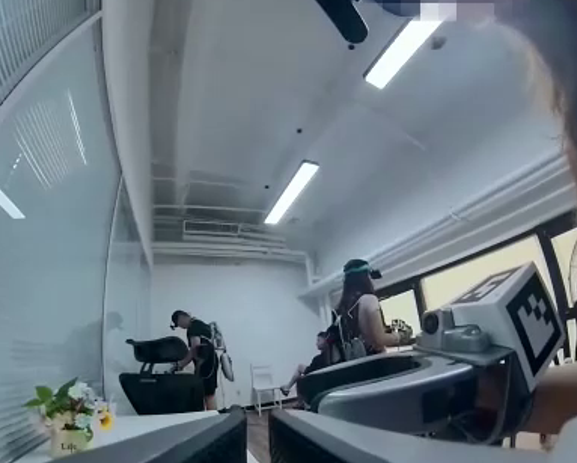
(1) Which is more close to camera, the surface at column 65, row 189 or the surface at column 103, row 288?
Solution: the surface at column 65, row 189
(2) The surface at column 164, row 128 — depth? No need to be exact.
Solution: 8 ft
(3) Please report the distance between the lens and the surface at column 279, row 207. No need to be exact.
Solution: 10 ft
(4) The surface at column 243, row 122 is how far from the camera? No need to be exact.
Solution: 8 ft
